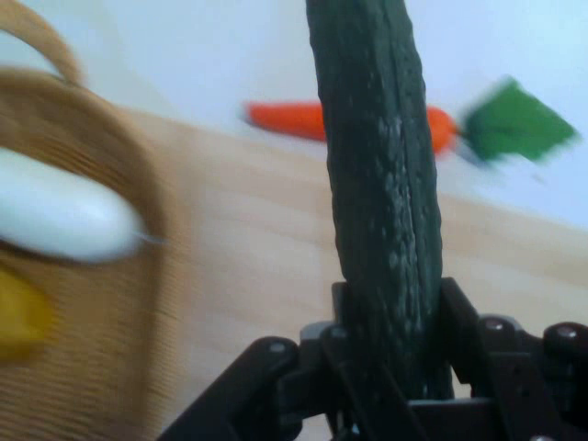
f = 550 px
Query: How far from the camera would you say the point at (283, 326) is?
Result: About 41.3 cm.
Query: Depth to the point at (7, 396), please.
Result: Close to 38.0 cm.
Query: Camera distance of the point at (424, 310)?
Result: About 15.1 cm from the camera.
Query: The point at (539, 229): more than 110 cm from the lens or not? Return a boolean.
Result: false
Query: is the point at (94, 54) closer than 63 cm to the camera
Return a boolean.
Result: true
